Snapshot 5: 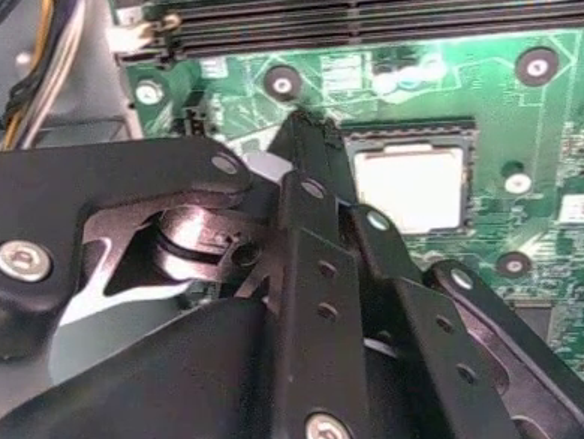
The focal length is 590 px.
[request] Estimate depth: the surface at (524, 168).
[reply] approx. 19.5 cm
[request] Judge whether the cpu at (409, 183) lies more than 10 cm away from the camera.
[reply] yes
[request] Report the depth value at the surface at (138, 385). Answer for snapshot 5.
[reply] approx. 6.8 cm
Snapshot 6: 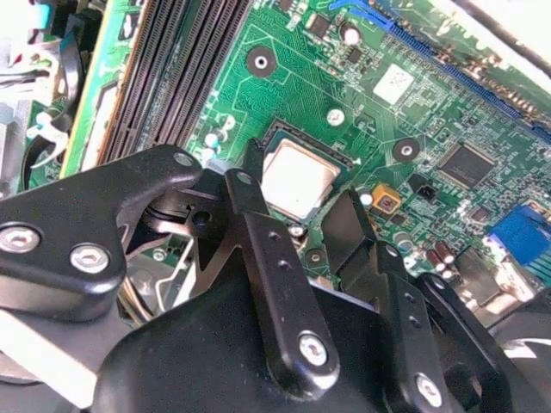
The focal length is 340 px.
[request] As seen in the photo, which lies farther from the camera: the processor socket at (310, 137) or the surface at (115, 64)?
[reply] the processor socket at (310, 137)
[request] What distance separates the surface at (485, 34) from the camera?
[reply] approx. 6.5 cm
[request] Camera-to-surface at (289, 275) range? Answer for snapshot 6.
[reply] approx. 7.7 cm
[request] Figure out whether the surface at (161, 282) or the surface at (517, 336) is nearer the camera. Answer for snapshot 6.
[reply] the surface at (517, 336)
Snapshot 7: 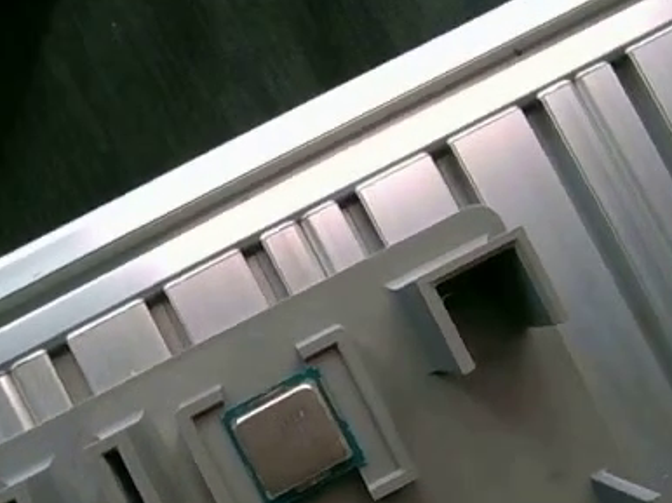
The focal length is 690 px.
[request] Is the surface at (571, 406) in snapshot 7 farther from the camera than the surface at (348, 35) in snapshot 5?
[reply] yes
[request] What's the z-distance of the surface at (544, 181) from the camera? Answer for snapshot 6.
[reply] approx. 16.1 cm
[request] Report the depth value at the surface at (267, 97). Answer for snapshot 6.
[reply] approx. 14.5 cm
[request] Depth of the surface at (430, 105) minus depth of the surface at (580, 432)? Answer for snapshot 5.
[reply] approx. 8.7 cm
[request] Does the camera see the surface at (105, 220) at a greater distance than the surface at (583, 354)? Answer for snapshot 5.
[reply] no
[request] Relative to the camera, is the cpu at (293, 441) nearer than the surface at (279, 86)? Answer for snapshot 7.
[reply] yes
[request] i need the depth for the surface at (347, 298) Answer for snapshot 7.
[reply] approx. 24.7 cm
